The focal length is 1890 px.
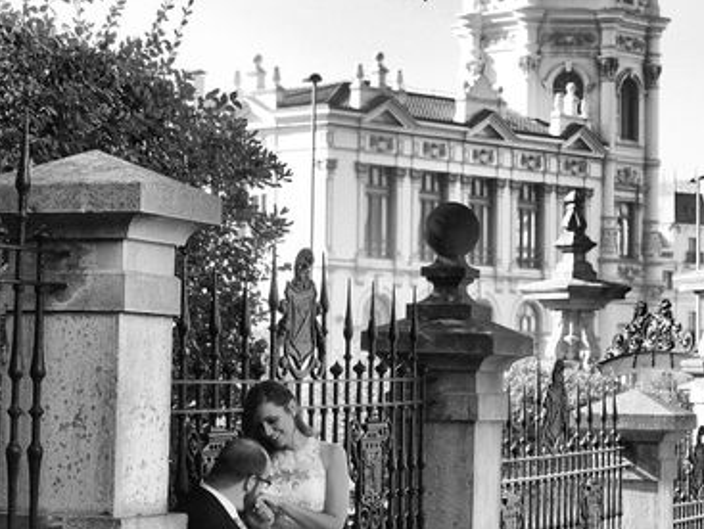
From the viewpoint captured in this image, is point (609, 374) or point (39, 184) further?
point (609, 374)

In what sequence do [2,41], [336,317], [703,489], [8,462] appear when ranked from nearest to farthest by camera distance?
[8,462] → [2,41] → [703,489] → [336,317]

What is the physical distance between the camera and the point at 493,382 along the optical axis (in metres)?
9.13

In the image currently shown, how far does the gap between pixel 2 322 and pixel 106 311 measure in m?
0.33

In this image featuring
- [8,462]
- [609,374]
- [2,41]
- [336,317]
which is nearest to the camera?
[8,462]

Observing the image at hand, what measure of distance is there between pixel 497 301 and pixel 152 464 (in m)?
71.9

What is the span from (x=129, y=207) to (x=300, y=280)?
1.73 meters

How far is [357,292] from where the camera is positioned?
72.2 meters

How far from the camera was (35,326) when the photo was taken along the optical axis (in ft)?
20.1

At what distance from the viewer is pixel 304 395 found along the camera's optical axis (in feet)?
32.1

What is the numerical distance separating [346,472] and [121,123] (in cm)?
300

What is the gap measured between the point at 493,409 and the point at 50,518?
340 centimetres

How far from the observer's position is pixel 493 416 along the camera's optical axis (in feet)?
30.0

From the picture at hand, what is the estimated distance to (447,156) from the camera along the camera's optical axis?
74.7 m

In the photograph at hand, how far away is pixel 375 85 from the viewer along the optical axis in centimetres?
7268

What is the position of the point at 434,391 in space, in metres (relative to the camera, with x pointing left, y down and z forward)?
(-0.39, 0.61, 9.03)

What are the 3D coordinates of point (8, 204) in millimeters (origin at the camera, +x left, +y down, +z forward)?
(1095, -193, 6046)

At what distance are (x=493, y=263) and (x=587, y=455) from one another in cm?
6728

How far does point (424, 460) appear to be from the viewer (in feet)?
29.6

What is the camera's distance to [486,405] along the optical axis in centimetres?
903

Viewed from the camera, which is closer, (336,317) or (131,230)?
(131,230)

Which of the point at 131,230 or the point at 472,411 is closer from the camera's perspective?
the point at 131,230

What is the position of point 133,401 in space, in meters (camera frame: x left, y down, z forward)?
(0.72, 0.45, 6.24)
